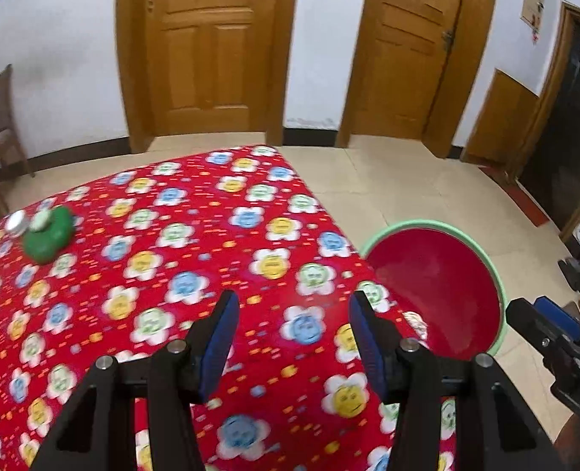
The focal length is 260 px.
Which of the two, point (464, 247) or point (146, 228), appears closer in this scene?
point (146, 228)

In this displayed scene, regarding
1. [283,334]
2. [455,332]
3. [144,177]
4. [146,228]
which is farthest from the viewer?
[455,332]

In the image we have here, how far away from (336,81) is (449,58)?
1047 mm

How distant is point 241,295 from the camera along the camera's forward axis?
0.233 m

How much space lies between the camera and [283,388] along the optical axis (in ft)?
0.584

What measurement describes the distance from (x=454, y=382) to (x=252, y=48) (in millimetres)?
1676

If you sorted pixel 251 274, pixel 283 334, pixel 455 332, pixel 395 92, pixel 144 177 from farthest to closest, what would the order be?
pixel 395 92 > pixel 455 332 > pixel 144 177 > pixel 251 274 > pixel 283 334

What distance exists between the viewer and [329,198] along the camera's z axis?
1261mm

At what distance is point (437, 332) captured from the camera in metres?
0.440

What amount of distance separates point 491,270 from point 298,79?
1.354 meters

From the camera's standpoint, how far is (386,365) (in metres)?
0.070

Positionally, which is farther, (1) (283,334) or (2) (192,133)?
(2) (192,133)

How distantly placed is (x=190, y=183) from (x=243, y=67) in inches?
54.13

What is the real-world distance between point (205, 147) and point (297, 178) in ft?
4.356

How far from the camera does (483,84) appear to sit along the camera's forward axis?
1.289 m

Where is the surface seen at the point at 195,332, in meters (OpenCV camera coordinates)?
(-0.034, 0.035, 0.085)

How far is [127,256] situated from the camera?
248 mm

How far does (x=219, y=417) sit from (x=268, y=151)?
38.3cm

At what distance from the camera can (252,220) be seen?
0.302 metres

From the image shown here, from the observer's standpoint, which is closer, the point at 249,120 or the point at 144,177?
the point at 144,177

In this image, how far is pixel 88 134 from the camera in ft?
4.036

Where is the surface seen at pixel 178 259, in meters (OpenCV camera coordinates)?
(-0.116, 0.025, 0.254)

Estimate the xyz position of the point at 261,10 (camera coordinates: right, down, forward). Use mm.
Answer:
(-173, -1277, 1069)
